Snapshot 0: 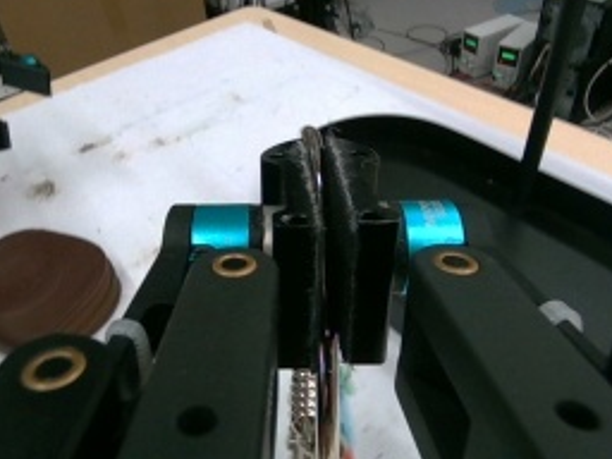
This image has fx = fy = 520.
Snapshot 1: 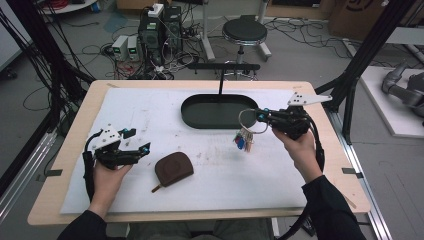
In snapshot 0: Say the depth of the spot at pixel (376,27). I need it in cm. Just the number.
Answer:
216.0
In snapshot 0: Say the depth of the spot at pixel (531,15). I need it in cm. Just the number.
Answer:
210.5
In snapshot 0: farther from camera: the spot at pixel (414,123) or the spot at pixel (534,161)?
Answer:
spot at pixel (414,123)
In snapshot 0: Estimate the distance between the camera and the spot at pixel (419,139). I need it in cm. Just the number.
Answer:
42.8
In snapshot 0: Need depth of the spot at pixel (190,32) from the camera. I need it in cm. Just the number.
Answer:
72.0
